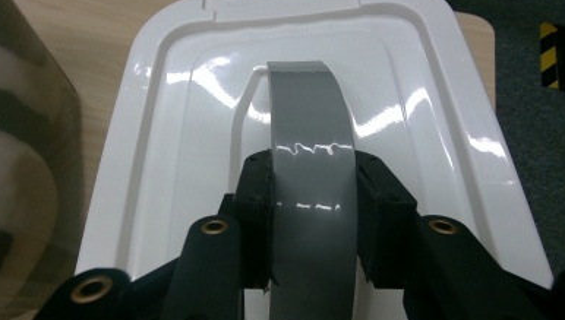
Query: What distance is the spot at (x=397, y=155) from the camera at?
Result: Roughly 12.6 cm from the viewpoint.
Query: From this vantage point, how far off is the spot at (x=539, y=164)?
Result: 96.5 cm or so.
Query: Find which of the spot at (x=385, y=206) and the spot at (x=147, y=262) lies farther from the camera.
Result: That's the spot at (x=147, y=262).
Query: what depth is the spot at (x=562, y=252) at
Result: Its depth is about 84.6 cm.
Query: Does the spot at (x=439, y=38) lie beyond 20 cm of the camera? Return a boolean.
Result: False
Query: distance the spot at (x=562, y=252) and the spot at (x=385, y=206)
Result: ~108.6 cm
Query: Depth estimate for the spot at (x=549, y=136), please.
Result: I'd estimate 100.8 cm.
